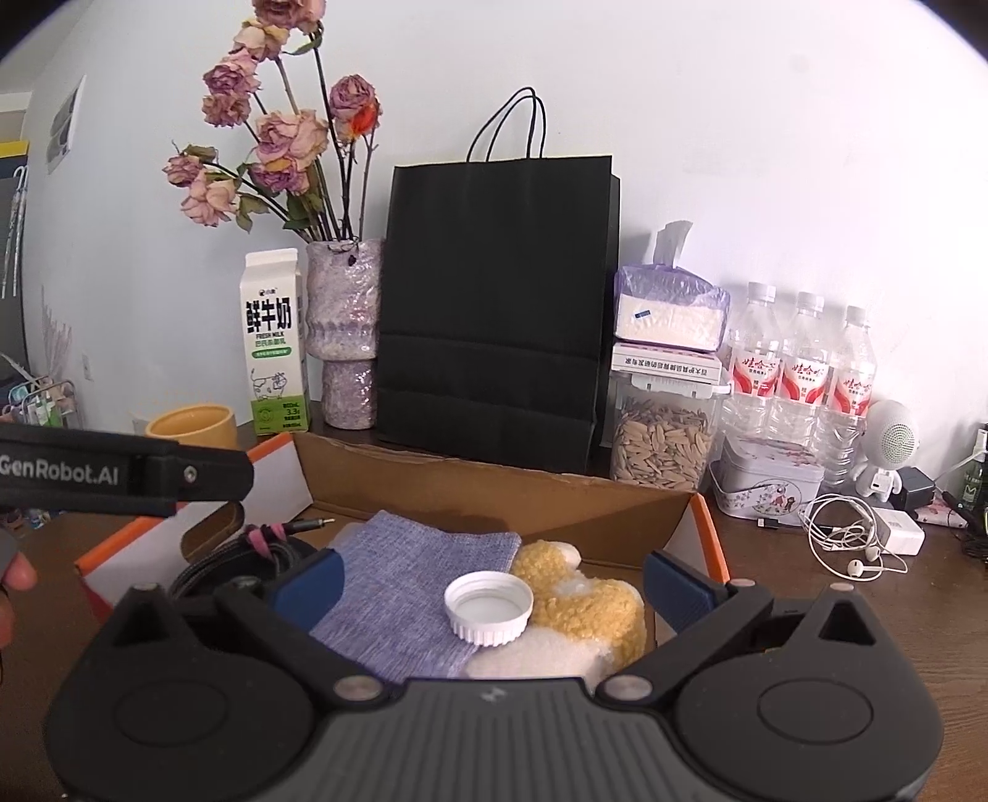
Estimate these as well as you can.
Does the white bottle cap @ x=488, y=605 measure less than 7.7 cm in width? yes
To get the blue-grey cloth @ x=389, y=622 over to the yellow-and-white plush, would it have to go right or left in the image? right
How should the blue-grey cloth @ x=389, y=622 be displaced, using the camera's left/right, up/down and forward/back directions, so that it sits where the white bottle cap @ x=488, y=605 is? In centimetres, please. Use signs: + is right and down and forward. (+4.3, -0.5, +1.3)
